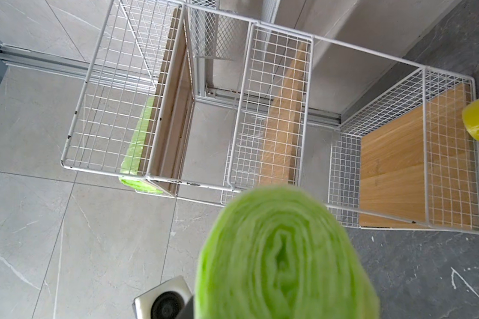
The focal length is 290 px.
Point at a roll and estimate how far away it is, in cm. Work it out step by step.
Pixel: (283, 285)
Edges: (195, 291), (374, 291)
Size in the image = 374 − 195 = 179 px
Physical size ≈ 4.3 cm
Distance from the camera = focal length × physical size / size in the image = 290 × 4.3 / 179 = 7.0 cm
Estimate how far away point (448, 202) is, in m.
0.388
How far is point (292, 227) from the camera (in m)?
0.076
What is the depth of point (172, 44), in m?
0.325
